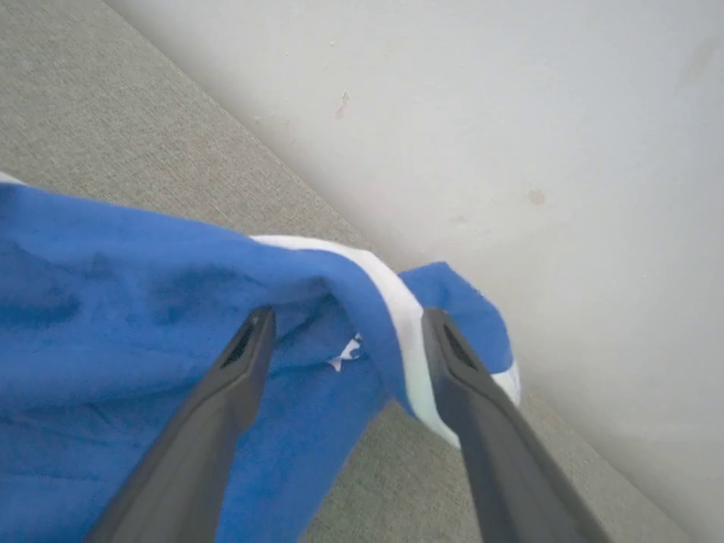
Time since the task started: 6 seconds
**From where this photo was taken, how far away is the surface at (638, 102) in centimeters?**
17.3

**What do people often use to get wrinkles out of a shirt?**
An iron or a steamer.

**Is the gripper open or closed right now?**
It looks open.

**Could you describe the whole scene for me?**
A rumpled blue cloth item with white edging lies on a grey-beige textured surface, with a pale, slightly marked wall running diagonally along the upper right. Two dark gripper fingers reach in from the bottom of the view, on either side of a folded part of the cloth.

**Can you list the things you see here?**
I can see a blue and white piece of fabric, two dark gripper fingers, a grey-beige textured surface and a plain whitish surface like a wall.

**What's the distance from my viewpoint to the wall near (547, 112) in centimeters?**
19.5

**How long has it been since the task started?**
It has been 6 seconds since the task started.

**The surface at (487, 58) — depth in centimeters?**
19.5

